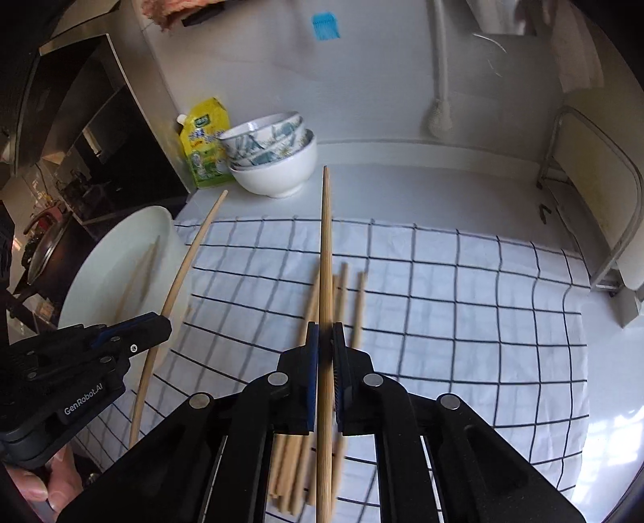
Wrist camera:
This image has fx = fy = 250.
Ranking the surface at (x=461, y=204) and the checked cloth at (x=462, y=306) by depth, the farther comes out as the surface at (x=461, y=204).
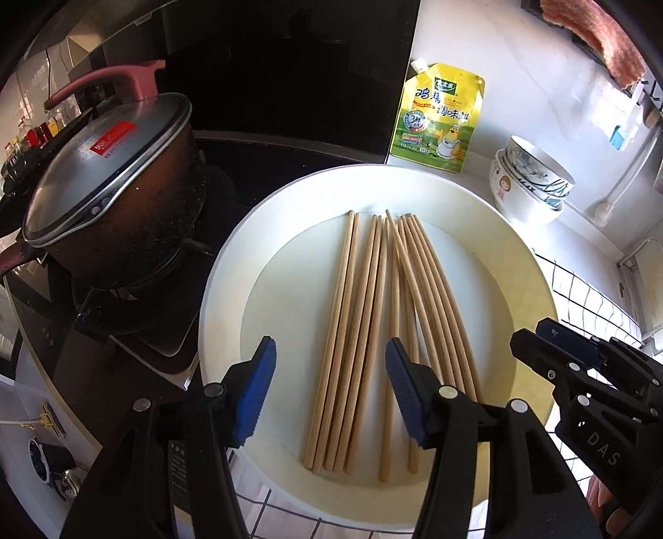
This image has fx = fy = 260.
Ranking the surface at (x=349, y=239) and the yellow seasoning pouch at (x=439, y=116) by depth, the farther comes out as the yellow seasoning pouch at (x=439, y=116).
